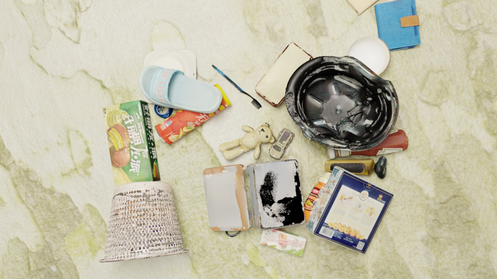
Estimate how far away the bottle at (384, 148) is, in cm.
96.0
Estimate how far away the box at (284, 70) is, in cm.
97.4
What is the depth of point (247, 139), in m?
0.95
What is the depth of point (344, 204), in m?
0.91
